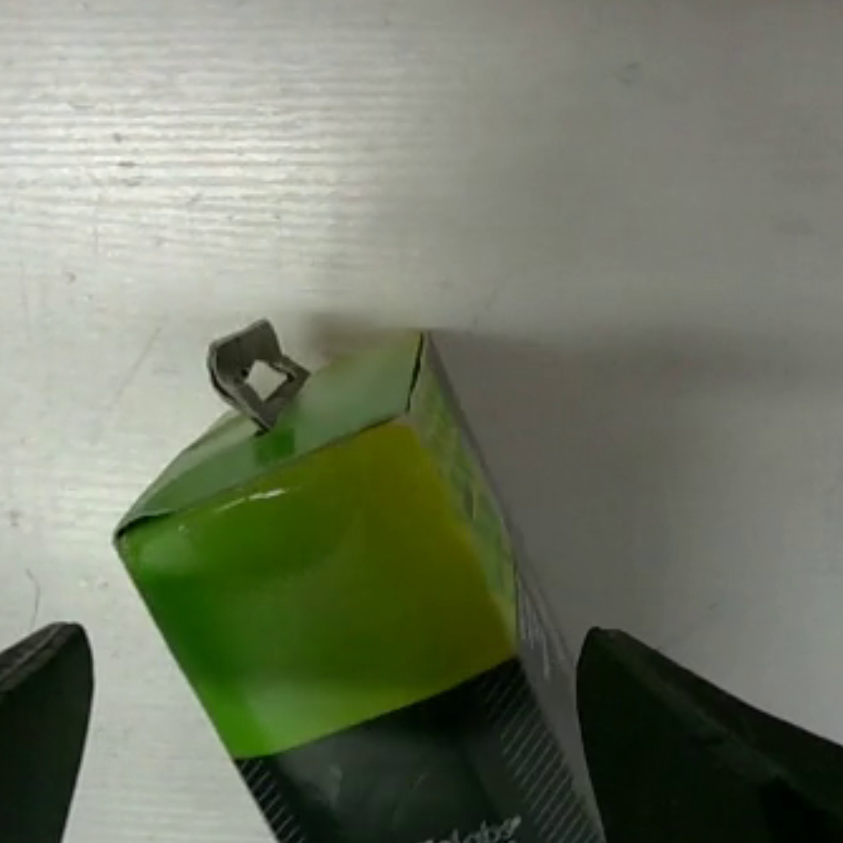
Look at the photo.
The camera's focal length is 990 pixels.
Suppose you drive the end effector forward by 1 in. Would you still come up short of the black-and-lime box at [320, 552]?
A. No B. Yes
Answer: A. No
